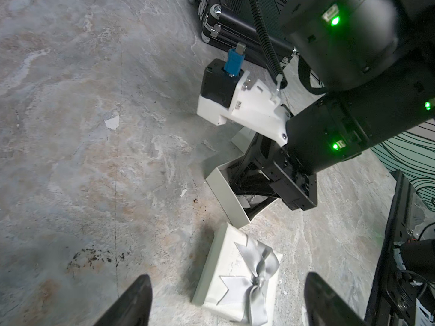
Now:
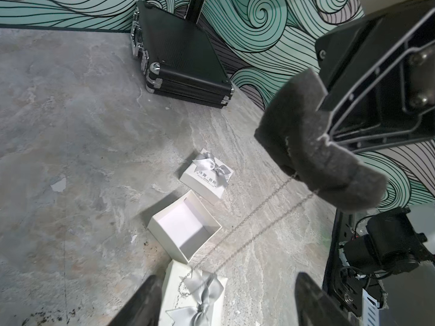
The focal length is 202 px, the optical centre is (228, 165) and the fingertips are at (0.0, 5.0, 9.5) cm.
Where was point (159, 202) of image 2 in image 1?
[208, 159]
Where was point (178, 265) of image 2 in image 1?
[232, 230]
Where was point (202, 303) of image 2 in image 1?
[258, 276]
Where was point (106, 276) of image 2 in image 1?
[155, 226]
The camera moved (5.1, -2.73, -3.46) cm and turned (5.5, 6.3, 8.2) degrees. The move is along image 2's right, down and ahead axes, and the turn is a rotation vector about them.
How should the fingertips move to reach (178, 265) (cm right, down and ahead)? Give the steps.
Same point in image 1: (232, 230)
Lens distortion: small
Without the rotation = (232, 230) rotated by (-5.5, -6.3, -8.2) degrees = (221, 253)
Parallax in x = 221 − 178 = 43 px
Pixels from centre = 221 − 228 = -7 px
Depth = (focal length × move right − pixels from centre × move ahead) ÷ parallax = (202 × 5.1 − (-7) × (-3.46)) ÷ 43 = (1030.2 − 24.22) ÷ 43 = 1005.98 ÷ 43 = 23.4 cm
Right of the camera ≈ -5.8 cm
Down from the camera ≈ 10.9 cm
Offset = (right, down, depth) − fingertips = (-5.8, 10.9, 23.4) − (0.0, 5.0, 9.5) = (-5.8, 5.9, 13.9) cm
Between the fingers? no
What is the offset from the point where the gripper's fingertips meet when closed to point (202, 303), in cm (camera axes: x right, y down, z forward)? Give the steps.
Same point in image 1: (258, 276)
Lens distortion: small
Without the rotation = (258, 276) rotated by (-5.5, -6.3, -8.2) degrees = (254, 297)
Parallax in x = 254 − 202 = 52 px
Pixels from centre = 254 − 228 = 26 px
Depth = (focal length × move right − pixels from centre × move ahead) ÷ parallax = (202 × 5.1 − 26 × (-3.46)) ÷ 52 = (1030.2 − (-89.96)) ÷ 52 = 1120.16 ÷ 52 = 21.5 cm
Right of the camera ≈ -2.7 cm
Down from the camera ≈ 13.8 cm
Offset = (right, down, depth) − fingertips = (-2.7, 13.8, 21.5) − (0.0, 5.0, 9.5) = (-2.7, 8.8, 12.0) cm
Between the fingers? no
